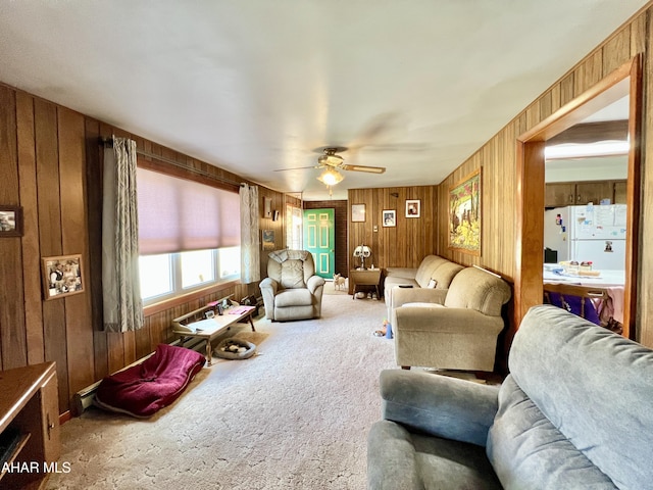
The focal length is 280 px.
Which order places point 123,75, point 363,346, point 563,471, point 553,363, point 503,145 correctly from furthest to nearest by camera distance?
point 363,346 > point 503,145 > point 123,75 > point 553,363 > point 563,471

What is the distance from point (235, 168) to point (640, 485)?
4.24 metres

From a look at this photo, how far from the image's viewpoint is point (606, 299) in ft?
8.29

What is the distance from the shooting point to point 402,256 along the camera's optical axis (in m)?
5.89

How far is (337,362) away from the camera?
281 cm

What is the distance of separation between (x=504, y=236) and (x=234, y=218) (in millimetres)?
3489

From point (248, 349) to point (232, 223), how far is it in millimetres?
1941

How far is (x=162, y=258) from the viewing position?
121 inches

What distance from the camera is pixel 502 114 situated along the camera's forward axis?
2.26m

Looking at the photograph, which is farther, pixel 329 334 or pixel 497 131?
pixel 329 334

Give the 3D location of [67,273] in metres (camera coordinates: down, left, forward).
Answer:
(0.20, 1.87, 2.00)

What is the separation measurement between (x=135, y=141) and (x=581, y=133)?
13.5 feet

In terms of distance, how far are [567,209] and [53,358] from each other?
5.96 m

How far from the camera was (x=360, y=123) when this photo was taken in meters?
2.37

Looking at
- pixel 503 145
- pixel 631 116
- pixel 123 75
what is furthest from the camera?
pixel 503 145

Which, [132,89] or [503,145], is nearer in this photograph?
[132,89]

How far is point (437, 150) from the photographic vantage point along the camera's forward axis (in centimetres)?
323

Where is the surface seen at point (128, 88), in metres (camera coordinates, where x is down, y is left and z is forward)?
(-0.99, 1.26, 1.75)

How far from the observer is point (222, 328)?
3.02 meters

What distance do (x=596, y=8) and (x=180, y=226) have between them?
11.6 feet

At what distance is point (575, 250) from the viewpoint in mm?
3949

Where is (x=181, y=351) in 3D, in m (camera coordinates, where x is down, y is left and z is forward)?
(1.01, 1.38, 2.62)

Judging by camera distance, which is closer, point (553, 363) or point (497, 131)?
point (553, 363)
